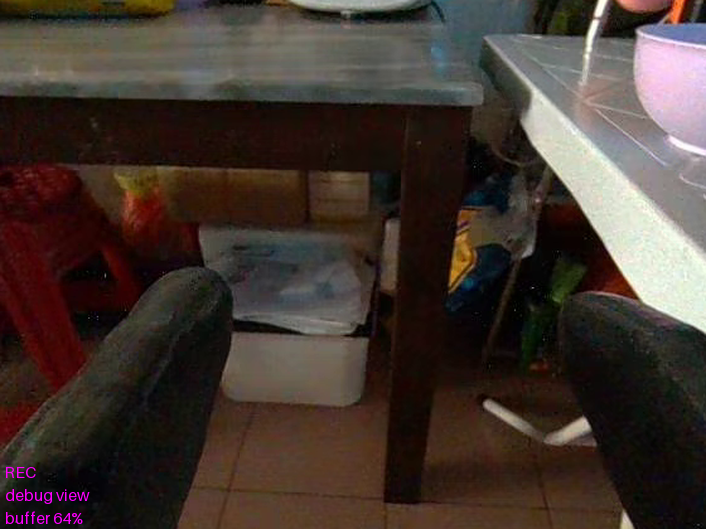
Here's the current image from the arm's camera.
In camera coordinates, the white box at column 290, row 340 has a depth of 0.924 meters.
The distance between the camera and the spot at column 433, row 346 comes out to 0.660 meters.
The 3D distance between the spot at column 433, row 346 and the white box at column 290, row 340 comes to 0.342 meters.
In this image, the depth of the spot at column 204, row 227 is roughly 1.093 meters.
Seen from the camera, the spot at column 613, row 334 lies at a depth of 0.083 meters.
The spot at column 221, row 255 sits 1.057 meters from the camera.
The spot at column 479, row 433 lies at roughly 0.988 meters from the camera.
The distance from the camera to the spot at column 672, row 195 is 0.257 meters.
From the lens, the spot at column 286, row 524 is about 0.850 meters away.
